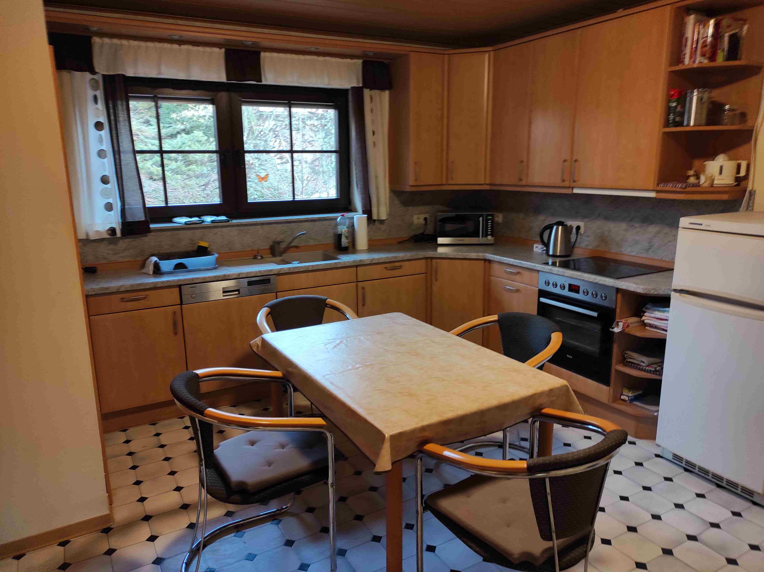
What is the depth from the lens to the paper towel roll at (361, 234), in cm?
438.3
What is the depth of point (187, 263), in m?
3.57
